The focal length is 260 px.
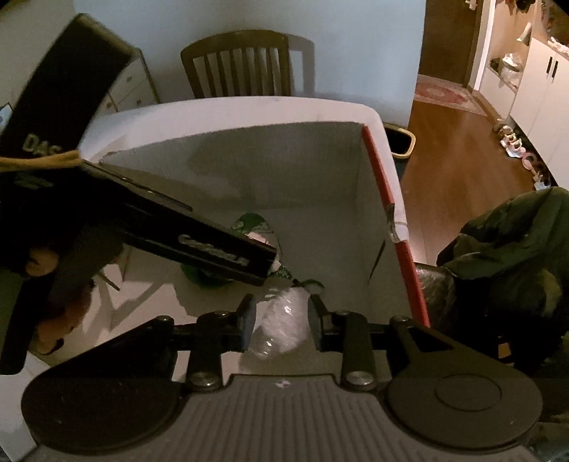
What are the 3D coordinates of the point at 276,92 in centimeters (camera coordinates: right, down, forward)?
(-2.4, -61.9, 101.6)

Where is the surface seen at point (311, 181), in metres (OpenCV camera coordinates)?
(0.030, -0.057, 0.269)

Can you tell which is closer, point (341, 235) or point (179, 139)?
point (179, 139)

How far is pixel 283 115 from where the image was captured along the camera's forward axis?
1.389ft

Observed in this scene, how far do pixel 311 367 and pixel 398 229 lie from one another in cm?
12.9

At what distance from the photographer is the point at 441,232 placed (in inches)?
45.14

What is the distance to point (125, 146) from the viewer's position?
0.442 meters

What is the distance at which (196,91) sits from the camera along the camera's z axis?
101.0 centimetres

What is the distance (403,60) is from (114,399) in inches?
49.89

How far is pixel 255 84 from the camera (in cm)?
101.0

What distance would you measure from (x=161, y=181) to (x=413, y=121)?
196.6 cm

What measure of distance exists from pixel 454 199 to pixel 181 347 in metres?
1.552

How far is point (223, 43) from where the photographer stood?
0.844 meters

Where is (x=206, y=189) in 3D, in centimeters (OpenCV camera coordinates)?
(-8.3, -5.2, 27.6)

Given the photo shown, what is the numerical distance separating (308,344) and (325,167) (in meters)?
0.165

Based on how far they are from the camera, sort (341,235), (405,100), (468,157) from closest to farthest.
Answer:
(341,235) < (405,100) < (468,157)

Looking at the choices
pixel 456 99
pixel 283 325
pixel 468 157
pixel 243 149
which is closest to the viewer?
pixel 283 325

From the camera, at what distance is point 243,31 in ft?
2.630

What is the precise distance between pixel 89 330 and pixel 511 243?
2.313 feet

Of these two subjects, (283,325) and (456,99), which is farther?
(456,99)

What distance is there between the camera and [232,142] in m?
0.232

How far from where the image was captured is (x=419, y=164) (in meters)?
1.421

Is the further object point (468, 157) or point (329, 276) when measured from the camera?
point (468, 157)
